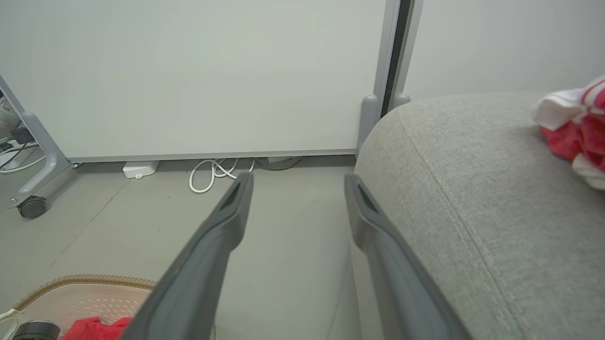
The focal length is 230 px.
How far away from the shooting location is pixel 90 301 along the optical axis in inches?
13.21

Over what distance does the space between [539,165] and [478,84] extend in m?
0.52

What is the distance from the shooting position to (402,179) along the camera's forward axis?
0.712 feet

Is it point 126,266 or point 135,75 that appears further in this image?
point 135,75

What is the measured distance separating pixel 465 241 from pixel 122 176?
36.10 inches

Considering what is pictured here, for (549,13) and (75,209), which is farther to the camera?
(75,209)

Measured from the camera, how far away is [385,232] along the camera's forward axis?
74mm

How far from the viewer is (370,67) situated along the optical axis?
0.54 meters

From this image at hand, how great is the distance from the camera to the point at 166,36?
49.7 cm

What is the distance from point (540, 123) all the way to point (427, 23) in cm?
41.7

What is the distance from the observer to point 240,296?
17.40 inches

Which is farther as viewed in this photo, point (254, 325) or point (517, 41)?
point (517, 41)

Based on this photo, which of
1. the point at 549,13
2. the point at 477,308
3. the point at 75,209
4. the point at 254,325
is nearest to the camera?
the point at 477,308

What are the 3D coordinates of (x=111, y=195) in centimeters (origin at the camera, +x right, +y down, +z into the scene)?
(-56.5, 8.3, 67.5)

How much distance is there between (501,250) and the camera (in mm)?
128

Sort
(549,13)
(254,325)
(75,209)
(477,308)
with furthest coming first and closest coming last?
(75,209) > (549,13) > (254,325) > (477,308)

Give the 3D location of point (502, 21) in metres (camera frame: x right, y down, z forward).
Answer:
(0.433, -0.314, 0.466)

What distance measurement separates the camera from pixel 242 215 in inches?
3.53

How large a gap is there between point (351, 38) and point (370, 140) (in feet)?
0.99

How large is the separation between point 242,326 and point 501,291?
415 mm

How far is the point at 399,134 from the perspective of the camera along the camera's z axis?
261 millimetres

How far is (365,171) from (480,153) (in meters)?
0.14

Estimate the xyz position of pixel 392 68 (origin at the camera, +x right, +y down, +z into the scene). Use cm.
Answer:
(21.9, -23.9, 54.8)
